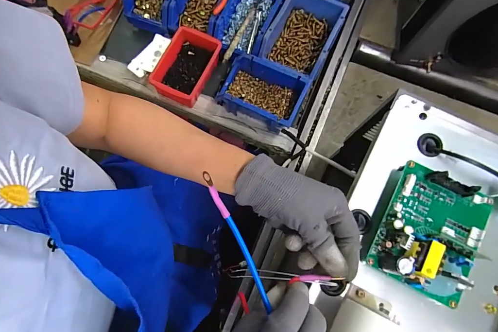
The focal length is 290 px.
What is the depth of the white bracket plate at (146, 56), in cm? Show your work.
Edges: (167, 37), (134, 74)
Physical span ≈ 10.8 cm
Apparent span = √((167 − 134)² + (74 − 37)²) = 50 px
Distance = focal length × physical span / apparent span = 290 × 10.8 / 50 = 62.6 cm
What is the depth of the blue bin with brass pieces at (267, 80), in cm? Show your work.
Edges: (227, 75), (300, 108)
Physical span ≈ 16.0 cm
Apparent span = √((300 − 227)² + (108 − 75)²) = 80 px
Distance = focal length × physical span / apparent span = 290 × 16.0 / 80 = 58.0 cm
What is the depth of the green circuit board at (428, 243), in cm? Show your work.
Edges: (448, 173), (401, 282)
Physical span ≈ 12.4 cm
Apparent span = √((448 − 401)² + (282 − 173)²) = 119 px
Distance = focal length × physical span / apparent span = 290 × 12.4 / 119 = 30.2 cm
